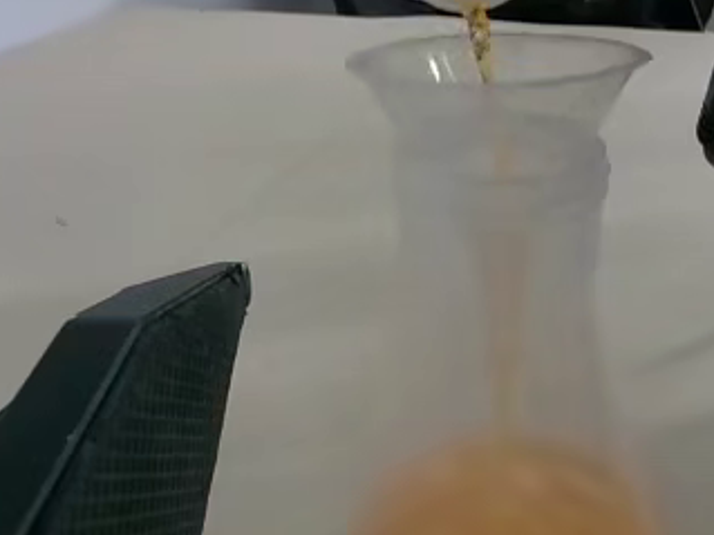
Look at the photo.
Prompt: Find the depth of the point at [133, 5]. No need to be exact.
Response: 910mm

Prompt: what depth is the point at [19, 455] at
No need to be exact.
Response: 66mm

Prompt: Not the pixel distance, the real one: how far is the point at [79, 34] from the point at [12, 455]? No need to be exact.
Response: 820mm

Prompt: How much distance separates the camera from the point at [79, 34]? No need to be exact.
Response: 824mm

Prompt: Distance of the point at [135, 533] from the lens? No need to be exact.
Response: 73mm

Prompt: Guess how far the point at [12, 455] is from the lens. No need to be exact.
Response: 66mm

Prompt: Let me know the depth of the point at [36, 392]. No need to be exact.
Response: 72mm

